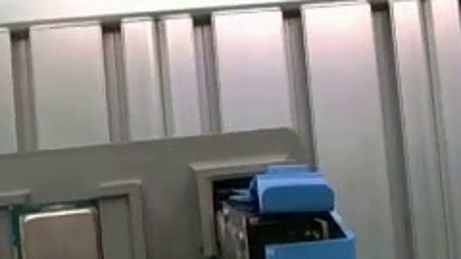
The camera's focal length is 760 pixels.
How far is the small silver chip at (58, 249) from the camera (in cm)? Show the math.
Real size ≈ 3.1 cm
Opposite edges: (19, 253), (98, 246)
Size in pixels = √((98 - 19)² + (253 - 246)²) = 79 px
Depth = focal length × real size / size in pixels = 760 × 3.1 / 79 = 29.8 cm
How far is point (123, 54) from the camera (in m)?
0.330
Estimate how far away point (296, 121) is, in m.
0.334
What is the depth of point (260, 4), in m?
0.335
